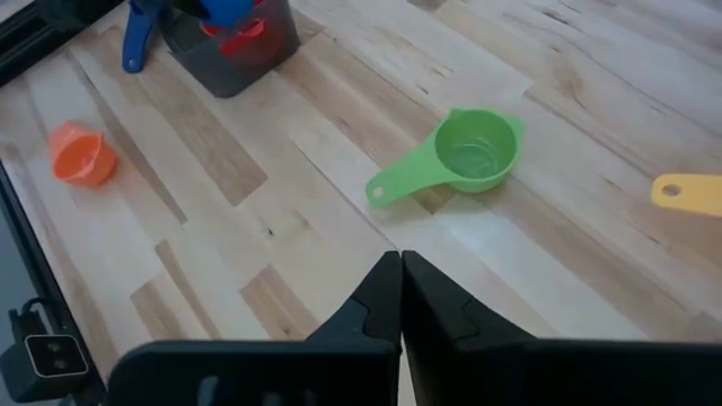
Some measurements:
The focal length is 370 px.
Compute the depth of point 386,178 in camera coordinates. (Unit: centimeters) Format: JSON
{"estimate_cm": 31.8}
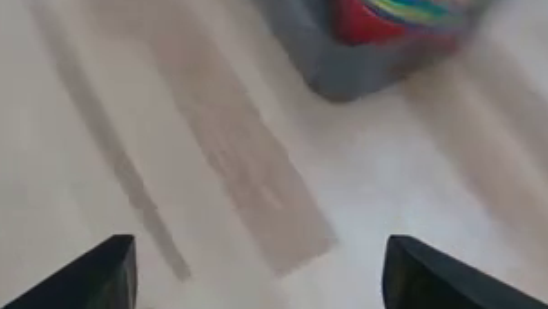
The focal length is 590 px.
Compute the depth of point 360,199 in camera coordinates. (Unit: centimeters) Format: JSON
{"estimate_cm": 37.3}
